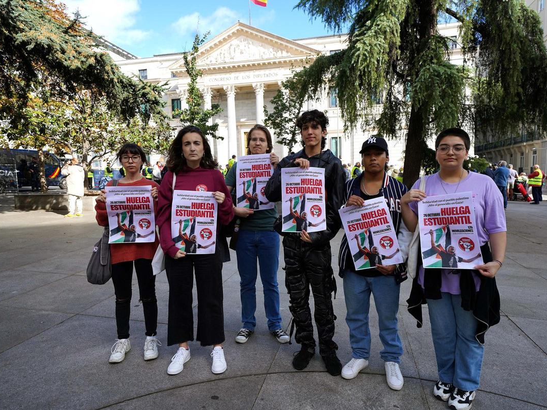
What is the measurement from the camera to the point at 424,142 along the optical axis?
33.8ft

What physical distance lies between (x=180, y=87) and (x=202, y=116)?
31.4 m

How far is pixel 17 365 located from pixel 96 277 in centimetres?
98

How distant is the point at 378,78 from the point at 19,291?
8382mm

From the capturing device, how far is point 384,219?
2.55 metres

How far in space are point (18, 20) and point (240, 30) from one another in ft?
128

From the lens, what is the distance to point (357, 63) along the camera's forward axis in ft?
27.8

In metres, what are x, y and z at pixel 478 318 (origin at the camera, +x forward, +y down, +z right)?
(2.22, 0.72, 1.30)

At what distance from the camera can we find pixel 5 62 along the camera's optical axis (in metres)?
7.98

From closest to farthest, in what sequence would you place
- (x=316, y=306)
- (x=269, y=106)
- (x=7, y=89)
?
(x=316, y=306) < (x=7, y=89) < (x=269, y=106)

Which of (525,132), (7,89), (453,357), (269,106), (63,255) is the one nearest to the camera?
(453,357)

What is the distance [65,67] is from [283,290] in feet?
24.2

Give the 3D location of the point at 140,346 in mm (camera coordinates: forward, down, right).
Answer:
(3360, 1347, -1266)

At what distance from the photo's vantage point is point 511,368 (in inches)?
113

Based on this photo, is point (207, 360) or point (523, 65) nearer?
point (207, 360)

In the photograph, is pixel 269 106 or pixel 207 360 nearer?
pixel 207 360

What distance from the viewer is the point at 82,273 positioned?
5769mm

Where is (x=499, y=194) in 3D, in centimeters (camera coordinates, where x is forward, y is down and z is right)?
(227, -7, 147)

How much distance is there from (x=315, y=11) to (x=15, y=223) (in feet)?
37.1

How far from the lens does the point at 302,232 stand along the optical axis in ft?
9.07

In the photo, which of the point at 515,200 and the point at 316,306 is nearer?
the point at 316,306

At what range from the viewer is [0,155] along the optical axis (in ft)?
80.9

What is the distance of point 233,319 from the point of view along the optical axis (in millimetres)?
3991
